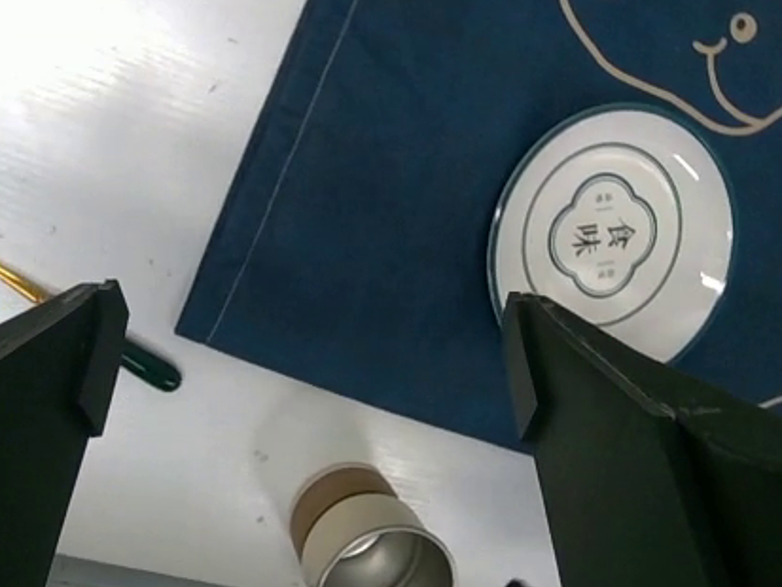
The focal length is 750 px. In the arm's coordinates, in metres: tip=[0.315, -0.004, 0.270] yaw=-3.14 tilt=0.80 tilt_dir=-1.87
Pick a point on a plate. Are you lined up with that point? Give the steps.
Plate: pixel (614, 226)
Spot straight below the gripper: (184, 194)
Error right in the picture ~ 0.265 m
Error up in the picture ~ -0.024 m
Picture right, in the arm's axes = (cos(yaw), sin(yaw)) = (cos(-3.14), sin(-3.14)) = (-1.000, -0.002)
Picture up, in the arm's axes = (-sin(yaw), cos(yaw)) = (0.002, -1.000)
Move = error right * picture right + error up * picture up = 0.265 * (-1.000, -0.002) + (-0.024) * (0.002, -1.000) = (-0.265, 0.023) m
New position = tip + move = (0.315, -0.004) + (-0.265, 0.023) = (0.050, 0.019) m
Length of the move = sqrt((-0.265)**2 + 0.023**2) = 0.266 m
Lined up (within 0.02 m)? 0.266 >= 0.02, so no
